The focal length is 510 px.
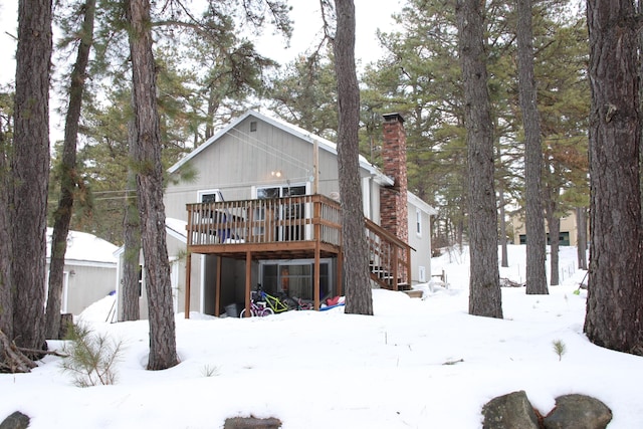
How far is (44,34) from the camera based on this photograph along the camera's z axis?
5.21 metres

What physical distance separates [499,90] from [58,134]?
262 inches

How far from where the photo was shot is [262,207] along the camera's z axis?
458 inches

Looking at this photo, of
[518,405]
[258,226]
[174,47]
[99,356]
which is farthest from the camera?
[258,226]

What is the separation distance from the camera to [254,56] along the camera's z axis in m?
7.12

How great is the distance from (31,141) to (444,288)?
11.9 metres

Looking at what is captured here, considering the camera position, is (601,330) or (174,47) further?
(174,47)

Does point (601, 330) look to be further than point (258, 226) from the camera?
No

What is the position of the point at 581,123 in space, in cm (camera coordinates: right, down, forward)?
(792, -279, 1566)

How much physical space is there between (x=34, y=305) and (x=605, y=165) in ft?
17.6

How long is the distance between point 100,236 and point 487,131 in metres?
26.0

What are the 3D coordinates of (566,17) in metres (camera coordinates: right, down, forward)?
(7.46, -6.00, 15.64)

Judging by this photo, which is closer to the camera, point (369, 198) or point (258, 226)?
point (258, 226)

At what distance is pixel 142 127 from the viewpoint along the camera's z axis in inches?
181

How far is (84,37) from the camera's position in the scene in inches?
250

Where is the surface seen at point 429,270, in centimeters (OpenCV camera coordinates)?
(394, 205, 1870)

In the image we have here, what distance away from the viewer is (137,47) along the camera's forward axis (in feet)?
15.0

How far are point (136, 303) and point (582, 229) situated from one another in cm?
2167

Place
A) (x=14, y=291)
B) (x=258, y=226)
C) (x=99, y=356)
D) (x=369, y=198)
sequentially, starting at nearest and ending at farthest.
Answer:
1. (x=99, y=356)
2. (x=14, y=291)
3. (x=258, y=226)
4. (x=369, y=198)

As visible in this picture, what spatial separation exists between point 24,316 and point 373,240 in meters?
8.65

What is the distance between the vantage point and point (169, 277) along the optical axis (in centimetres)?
463

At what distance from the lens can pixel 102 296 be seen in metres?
19.4

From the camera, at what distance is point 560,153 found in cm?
1481
